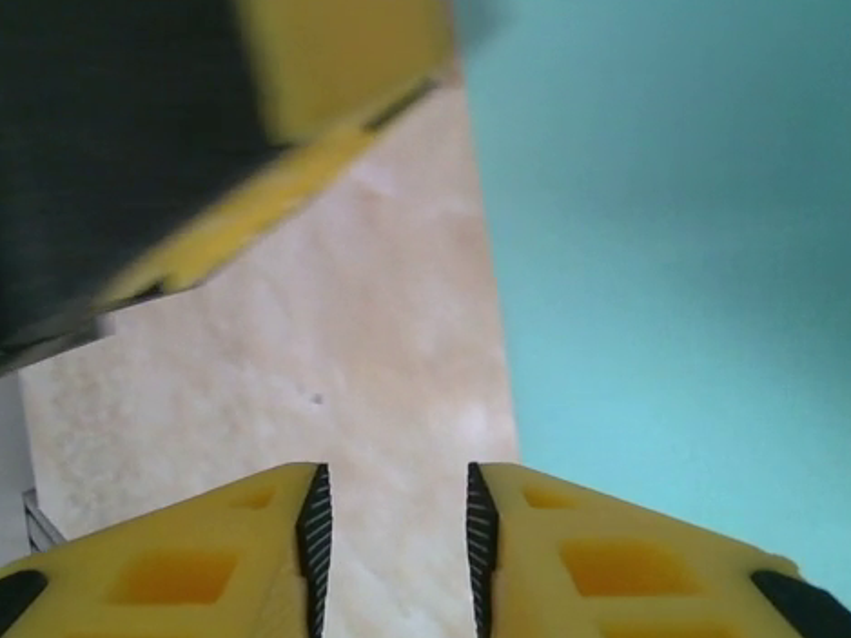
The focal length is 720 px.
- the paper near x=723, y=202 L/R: Right
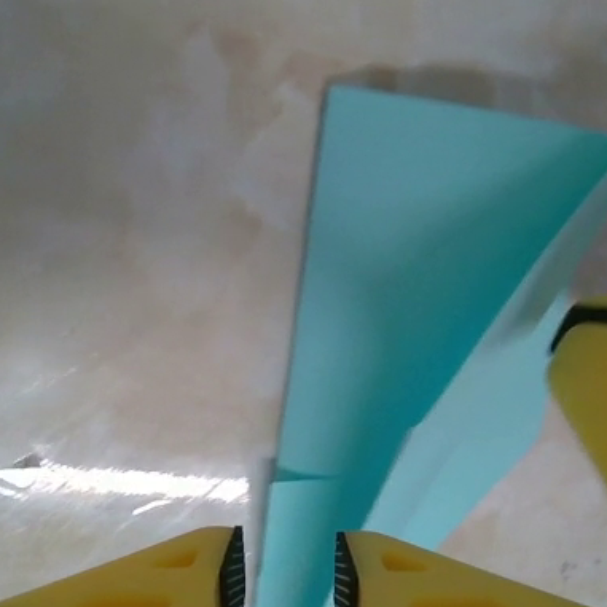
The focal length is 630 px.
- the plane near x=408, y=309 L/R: Right
